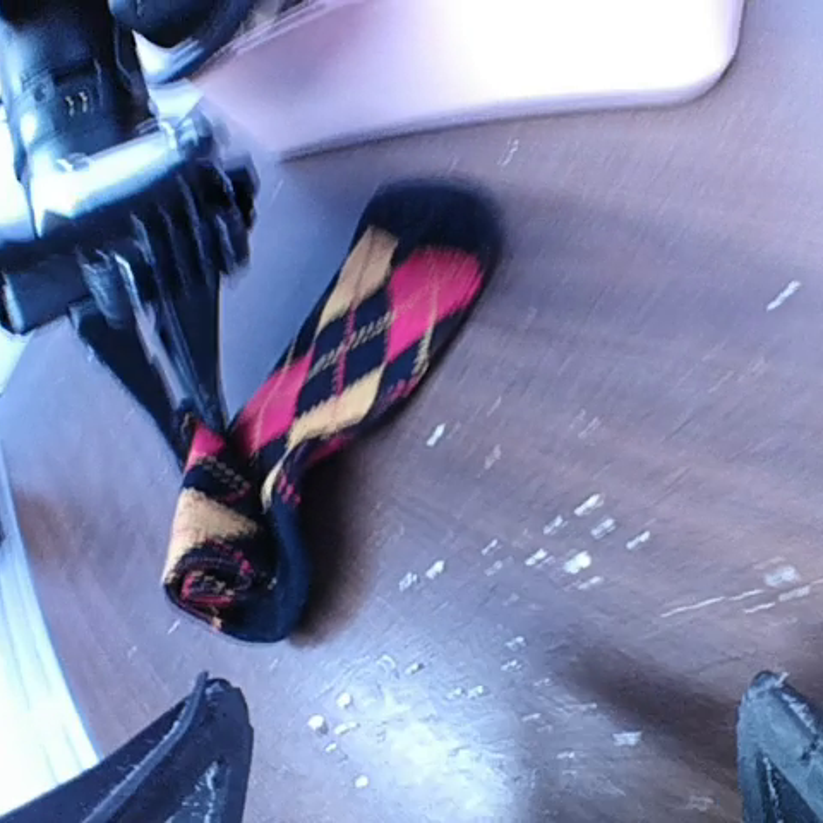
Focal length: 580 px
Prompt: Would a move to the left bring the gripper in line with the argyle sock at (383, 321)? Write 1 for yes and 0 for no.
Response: 1

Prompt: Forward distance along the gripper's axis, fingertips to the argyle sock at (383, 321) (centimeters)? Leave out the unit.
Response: 13.7

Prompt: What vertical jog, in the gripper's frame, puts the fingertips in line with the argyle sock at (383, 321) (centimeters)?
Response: up: 3.3

